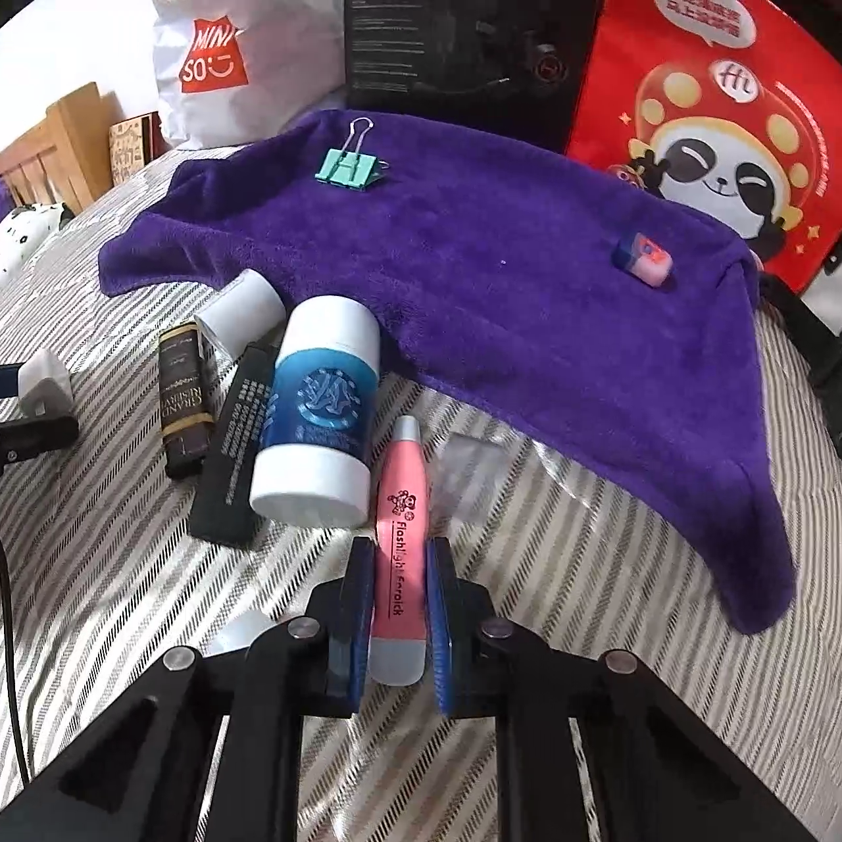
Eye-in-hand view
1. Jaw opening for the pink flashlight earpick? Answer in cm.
1.4 cm
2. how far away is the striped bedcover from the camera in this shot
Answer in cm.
12.1 cm
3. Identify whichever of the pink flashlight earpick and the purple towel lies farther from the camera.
The purple towel
